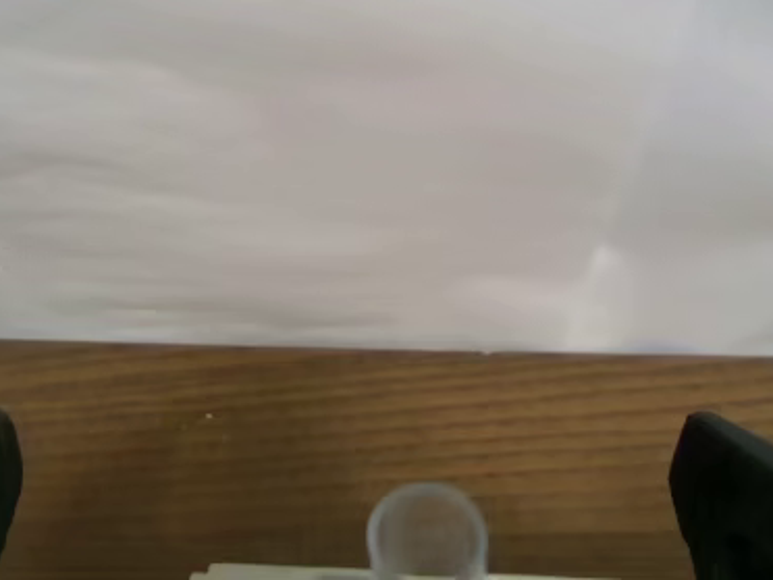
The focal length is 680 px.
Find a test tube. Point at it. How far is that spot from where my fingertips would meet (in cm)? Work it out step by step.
Where the fingertips would meet: at (342, 456), depth ~ 9.6 cm
Test tube: at (427, 535), depth ~ 23.0 cm
Forward = object depth - fingertip depth = 23.0 - 9.6 = 13.4 cm
Right of the fingertips ~ 2.9 cm
Down from the fingertips ~ 7.7 cm
Distance = sqrt(forward**2 + right**2 + down**2) = sqrt(13.4**2 + 2.9**2 + 7.7**2) = 15.7 cm
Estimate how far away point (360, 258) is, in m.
0.267
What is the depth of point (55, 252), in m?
0.274
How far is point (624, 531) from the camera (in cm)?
23.6
